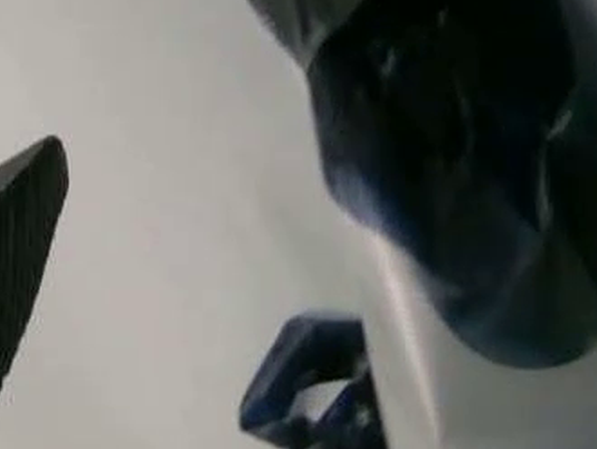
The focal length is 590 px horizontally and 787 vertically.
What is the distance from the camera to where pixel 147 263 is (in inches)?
8.33

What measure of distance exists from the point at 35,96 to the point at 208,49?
82 millimetres

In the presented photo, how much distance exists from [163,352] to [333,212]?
9.3cm

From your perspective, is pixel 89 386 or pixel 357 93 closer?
pixel 357 93

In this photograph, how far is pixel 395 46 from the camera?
0.342ft

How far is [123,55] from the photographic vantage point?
181mm

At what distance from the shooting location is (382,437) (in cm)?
19.0

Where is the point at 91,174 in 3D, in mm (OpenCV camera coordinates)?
(-76, -14, 208)

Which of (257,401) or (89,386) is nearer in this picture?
(257,401)

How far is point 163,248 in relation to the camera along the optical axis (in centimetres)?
20.5

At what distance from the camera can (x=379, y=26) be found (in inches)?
4.09

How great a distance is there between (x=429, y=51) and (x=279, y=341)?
0.359 ft

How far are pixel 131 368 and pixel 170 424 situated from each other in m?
0.02

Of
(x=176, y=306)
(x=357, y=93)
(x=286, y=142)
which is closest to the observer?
(x=357, y=93)

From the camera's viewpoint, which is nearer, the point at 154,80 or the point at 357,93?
the point at 357,93

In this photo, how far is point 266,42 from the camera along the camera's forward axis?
0.516ft

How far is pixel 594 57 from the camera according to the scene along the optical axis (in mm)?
112

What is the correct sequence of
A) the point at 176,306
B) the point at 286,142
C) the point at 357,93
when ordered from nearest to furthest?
the point at 357,93 → the point at 286,142 → the point at 176,306

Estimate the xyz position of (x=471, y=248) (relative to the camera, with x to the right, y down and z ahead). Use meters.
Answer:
(0.031, 0.003, 0.113)

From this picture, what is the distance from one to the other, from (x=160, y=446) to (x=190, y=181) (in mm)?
103

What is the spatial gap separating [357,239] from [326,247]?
0.034ft

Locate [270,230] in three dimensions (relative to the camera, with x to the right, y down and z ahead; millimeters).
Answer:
(-9, 1, 181)

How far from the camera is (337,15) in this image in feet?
0.35
